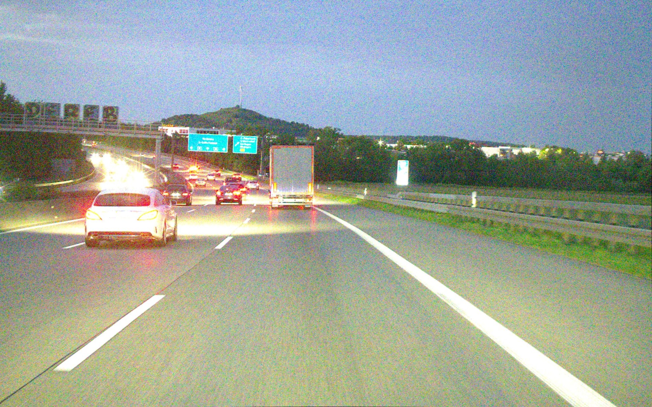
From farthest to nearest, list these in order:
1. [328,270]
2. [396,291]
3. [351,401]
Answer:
1. [328,270]
2. [396,291]
3. [351,401]

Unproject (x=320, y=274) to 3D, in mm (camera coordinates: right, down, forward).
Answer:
(-65, 1246, 19516)

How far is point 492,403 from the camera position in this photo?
8206 mm

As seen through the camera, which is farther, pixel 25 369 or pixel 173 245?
pixel 173 245

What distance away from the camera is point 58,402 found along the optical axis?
797 centimetres

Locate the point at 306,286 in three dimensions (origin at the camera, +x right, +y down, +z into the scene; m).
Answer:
(-0.25, 1.28, 17.15)

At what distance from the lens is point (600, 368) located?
9.68 m

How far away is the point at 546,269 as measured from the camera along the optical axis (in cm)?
2090

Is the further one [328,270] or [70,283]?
[328,270]

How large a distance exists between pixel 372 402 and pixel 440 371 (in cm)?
143

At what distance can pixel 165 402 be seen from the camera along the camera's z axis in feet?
26.3

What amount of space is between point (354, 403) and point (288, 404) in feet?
1.53

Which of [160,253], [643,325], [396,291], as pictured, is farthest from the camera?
[160,253]

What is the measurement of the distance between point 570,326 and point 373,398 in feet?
15.9

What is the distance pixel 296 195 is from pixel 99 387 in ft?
195

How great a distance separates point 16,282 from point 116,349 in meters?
7.40

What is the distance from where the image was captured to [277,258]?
931 inches

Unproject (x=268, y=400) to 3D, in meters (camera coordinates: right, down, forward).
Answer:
(-0.39, 1.41, 8.19)

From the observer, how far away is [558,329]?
12.3 metres

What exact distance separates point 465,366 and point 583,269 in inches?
453

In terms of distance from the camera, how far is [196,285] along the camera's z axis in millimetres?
17110

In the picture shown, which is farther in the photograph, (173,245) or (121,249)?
(173,245)

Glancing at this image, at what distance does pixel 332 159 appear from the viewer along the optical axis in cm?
6788
